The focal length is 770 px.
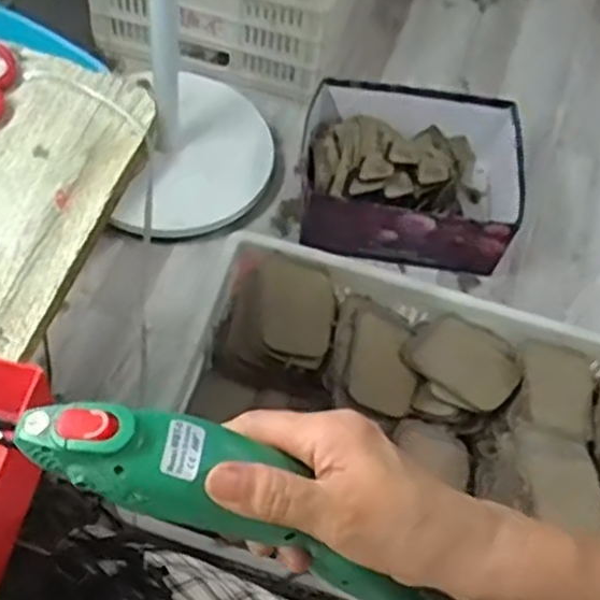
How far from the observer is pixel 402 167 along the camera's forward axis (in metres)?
1.246

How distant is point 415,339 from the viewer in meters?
0.971

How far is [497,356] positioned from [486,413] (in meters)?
0.075

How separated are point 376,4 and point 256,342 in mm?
884

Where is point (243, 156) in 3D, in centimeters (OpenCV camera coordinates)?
(-9.9, -22.8, 134.6)

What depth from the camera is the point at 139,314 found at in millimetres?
1184

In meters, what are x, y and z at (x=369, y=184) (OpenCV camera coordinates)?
(0.098, -0.161, 1.205)

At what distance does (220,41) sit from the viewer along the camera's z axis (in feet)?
4.785

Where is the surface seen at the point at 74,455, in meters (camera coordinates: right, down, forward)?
(-0.092, 0.063, 0.301)

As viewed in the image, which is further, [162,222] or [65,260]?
[162,222]

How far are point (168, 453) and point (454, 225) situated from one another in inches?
37.08

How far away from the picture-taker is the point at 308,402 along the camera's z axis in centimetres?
95.5

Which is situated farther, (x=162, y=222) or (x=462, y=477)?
(x=162, y=222)

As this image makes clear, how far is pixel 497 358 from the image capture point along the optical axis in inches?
38.24

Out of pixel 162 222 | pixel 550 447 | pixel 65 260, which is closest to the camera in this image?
pixel 65 260

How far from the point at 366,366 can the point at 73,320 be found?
0.490 m

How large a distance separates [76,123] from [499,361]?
1.905 ft

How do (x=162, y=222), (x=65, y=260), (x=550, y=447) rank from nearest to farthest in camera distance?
(x=65, y=260) < (x=550, y=447) < (x=162, y=222)

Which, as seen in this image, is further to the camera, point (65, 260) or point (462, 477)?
point (462, 477)

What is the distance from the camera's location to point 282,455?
339 millimetres

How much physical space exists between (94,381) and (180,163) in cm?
41.7

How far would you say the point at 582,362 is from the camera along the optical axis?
3.217ft

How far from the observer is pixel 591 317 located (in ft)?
4.345
